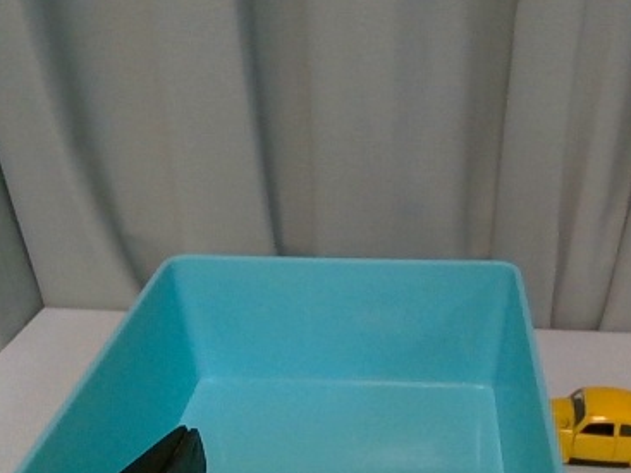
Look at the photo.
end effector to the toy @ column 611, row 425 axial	254 mm.
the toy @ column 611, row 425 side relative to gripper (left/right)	Right.
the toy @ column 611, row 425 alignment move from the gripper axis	120 mm right, 222 mm down.
